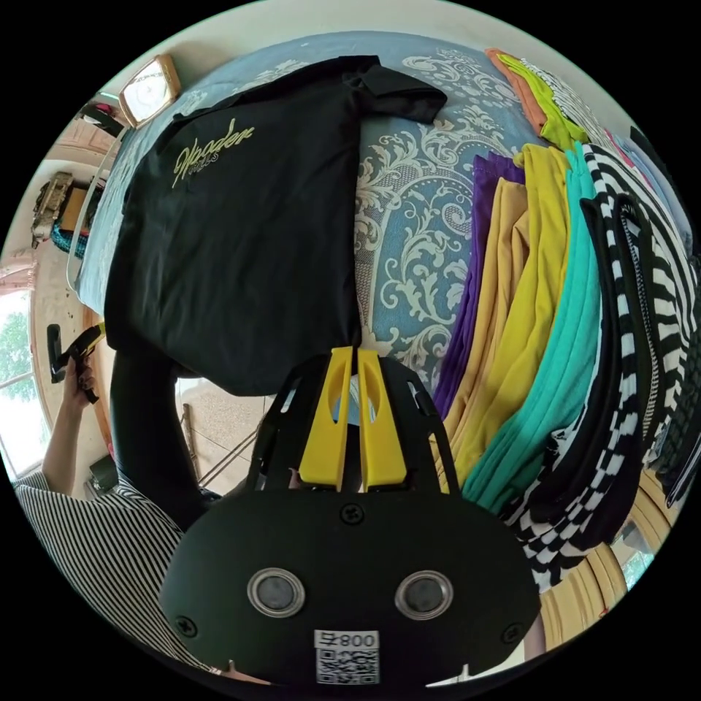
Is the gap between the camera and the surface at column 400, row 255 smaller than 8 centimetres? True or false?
false
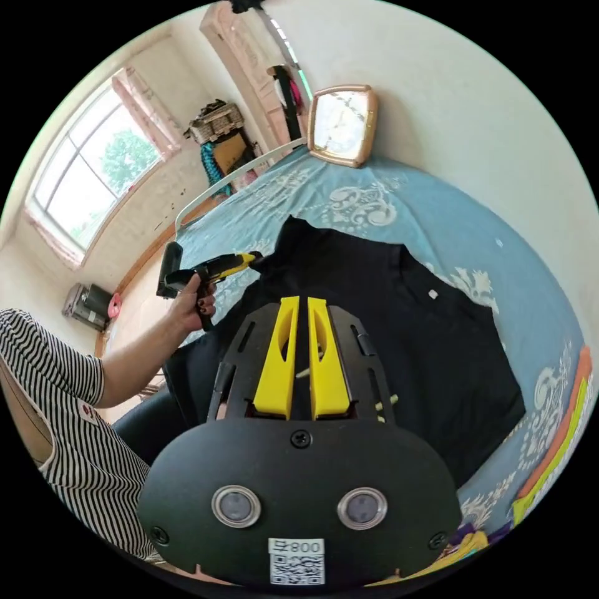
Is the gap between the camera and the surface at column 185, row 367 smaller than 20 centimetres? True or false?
false
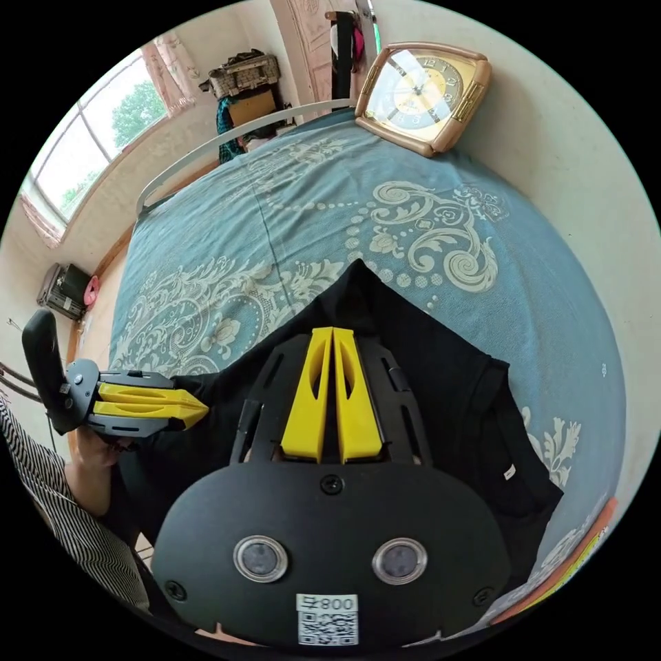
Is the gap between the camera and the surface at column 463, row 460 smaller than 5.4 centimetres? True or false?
false
